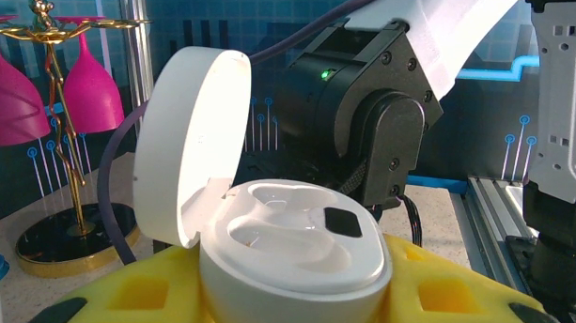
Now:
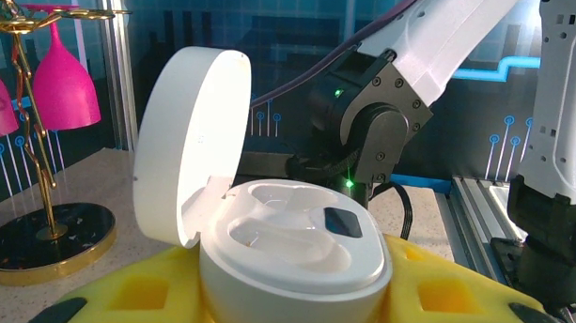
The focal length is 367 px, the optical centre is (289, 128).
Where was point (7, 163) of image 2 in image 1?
[39, 166]
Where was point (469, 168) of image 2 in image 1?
[485, 168]
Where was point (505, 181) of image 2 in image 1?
[522, 181]
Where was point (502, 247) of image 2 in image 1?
[517, 245]
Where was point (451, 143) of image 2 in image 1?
[466, 143]
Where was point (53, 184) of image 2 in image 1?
[82, 183]
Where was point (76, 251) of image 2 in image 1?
[103, 246]
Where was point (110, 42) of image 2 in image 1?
[133, 51]
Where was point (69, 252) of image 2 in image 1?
[96, 247]
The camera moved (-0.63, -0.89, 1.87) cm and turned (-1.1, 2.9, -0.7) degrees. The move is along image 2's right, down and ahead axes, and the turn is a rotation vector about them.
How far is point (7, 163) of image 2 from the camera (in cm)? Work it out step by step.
Match in image 1: (39, 166)
Lens distortion: small
Without the rotation = (39, 166) rotated by (1.1, -2.9, 0.7) degrees = (11, 157)
Shift in y = 157 - 163 = -6 px, too small to triangulate
Depth by eye ~ 59.9 cm
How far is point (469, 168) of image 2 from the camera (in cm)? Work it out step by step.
Match in image 1: (485, 168)
Lens distortion: small
Without the rotation = (485, 168) rotated by (1.1, -2.9, 0.7) degrees = (461, 162)
Shift in x = 461 - 469 = -8 px, too small to triangulate
Depth by eye ~ 71.3 cm
